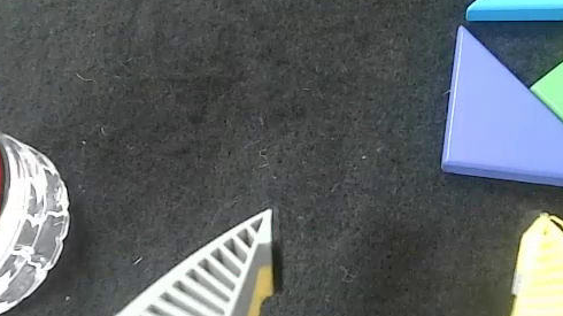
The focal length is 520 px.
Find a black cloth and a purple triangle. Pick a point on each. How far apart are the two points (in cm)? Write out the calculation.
Black cloth: pixel (220, 39), depth ≈ 19.1 cm
Purple triangle: pixel (503, 135), depth ≈ 14.7 cm
Difference in the image plane ≈ 9.3 cm
Depth difference = 19.1 - 14.7 = 4.4 cm
Total distance = √(difference in the image plane² + depth difference²) = √(9.3² + 4.4²) = 10.3 cm
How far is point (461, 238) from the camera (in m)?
0.149
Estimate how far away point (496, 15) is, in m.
0.166
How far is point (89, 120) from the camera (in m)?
0.190
